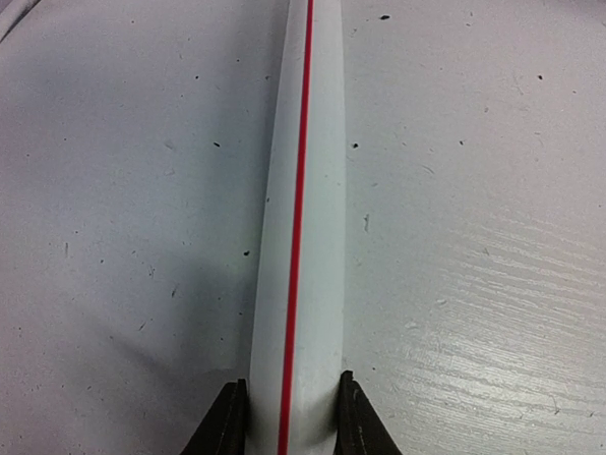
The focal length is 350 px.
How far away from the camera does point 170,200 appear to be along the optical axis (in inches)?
5.20

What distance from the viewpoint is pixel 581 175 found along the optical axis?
11.2 centimetres

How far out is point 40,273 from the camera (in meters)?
0.128

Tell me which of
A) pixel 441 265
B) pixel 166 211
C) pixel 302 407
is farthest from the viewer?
pixel 166 211

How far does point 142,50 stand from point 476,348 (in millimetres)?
227

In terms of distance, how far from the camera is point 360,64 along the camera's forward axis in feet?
0.481

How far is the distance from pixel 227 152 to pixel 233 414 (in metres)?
0.099

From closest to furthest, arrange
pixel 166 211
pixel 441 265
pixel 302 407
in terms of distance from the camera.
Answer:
pixel 302 407, pixel 441 265, pixel 166 211

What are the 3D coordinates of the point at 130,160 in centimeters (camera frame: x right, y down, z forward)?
(-7.9, -3.1, 14.4)

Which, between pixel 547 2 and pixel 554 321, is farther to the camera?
pixel 547 2

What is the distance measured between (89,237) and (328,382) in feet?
0.375

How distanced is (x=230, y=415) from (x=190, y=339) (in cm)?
3.9

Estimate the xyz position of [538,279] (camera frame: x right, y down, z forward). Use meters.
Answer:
(0.082, 0.019, 0.101)

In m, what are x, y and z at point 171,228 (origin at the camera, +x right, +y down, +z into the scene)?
(-0.051, 0.001, 0.127)

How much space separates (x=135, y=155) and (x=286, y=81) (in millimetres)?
76

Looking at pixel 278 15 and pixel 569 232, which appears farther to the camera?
pixel 278 15

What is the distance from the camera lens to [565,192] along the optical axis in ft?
0.364

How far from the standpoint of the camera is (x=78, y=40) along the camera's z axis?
0.203 m

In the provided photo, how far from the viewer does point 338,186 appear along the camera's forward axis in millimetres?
122

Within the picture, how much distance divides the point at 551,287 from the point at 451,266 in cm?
4.0

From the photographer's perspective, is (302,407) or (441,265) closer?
(302,407)

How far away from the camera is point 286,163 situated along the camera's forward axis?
124 millimetres

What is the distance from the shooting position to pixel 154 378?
0.348 feet
